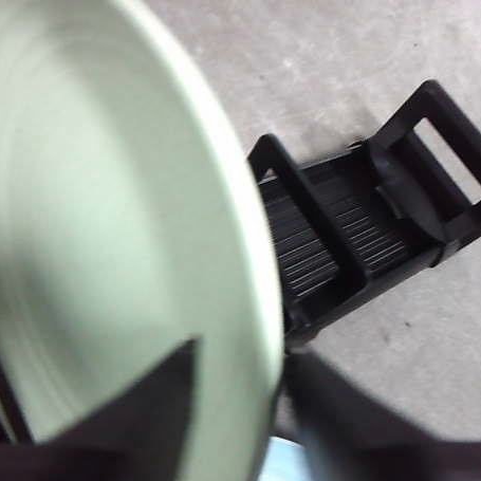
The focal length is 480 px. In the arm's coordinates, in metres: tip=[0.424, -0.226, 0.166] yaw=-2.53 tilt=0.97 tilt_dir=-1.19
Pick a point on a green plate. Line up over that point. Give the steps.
Green plate: at (97, 211)
Spot straight below the gripper: (242, 351)
Gap right in the image ≈ -0.046 m
Gap up in the image ≈ 0.064 m
Image right, in the arm's axes = (cos(yaw), sin(yaw)) = (cos(-2.53), sin(-2.53)) = (-0.819, -0.574)
Image up, in the arm's axes = (-sin(yaw), cos(yaw)) = (0.574, -0.819)
Move = gap right × image right + gap up × image up = -0.046 × (-0.819, -0.574) + 0.064 × (0.574, -0.819) = (0.074, -0.026) m
Goal = tip + move = (0.424, -0.226) + (0.074, -0.026) = (0.498, -0.252) m
Distance to move = √(0.074² + (-0.026)²) = 0.078 m
Lined up to begin with (within 0.02 m)? 0.078 ≥ 0.02, so no
